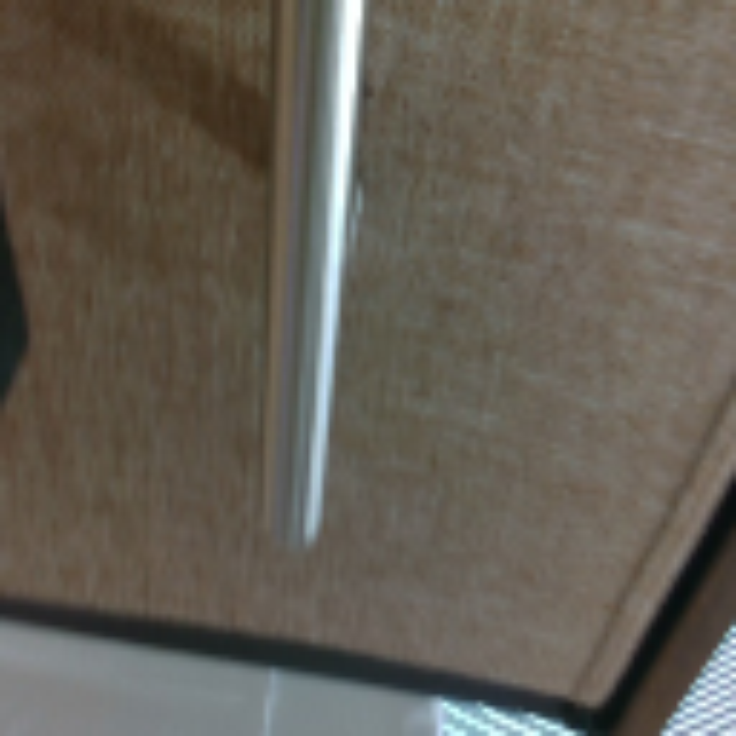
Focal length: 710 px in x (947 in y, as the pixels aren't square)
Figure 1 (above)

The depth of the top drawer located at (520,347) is one hundred forty-five millimetres.
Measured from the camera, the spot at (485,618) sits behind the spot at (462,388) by forty-five millimetres.
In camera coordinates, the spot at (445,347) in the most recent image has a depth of one hundred forty-six millimetres.
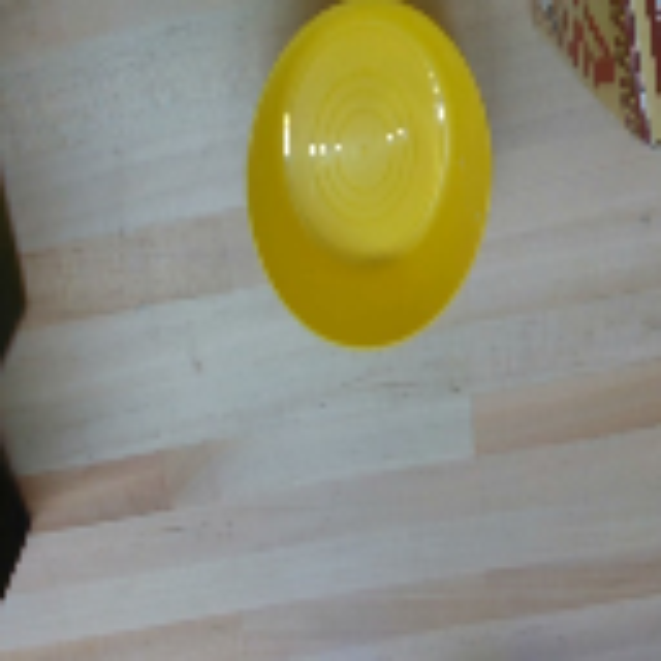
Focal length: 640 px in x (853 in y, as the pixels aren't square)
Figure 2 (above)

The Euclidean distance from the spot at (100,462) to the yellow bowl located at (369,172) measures two hundred twenty-five millimetres.
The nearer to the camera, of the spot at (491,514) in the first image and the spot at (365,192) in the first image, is the spot at (365,192) in the first image.
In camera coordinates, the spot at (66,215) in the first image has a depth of one hundred thirty-three millimetres.
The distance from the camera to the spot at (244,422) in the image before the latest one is one hundred sixty-one millimetres.
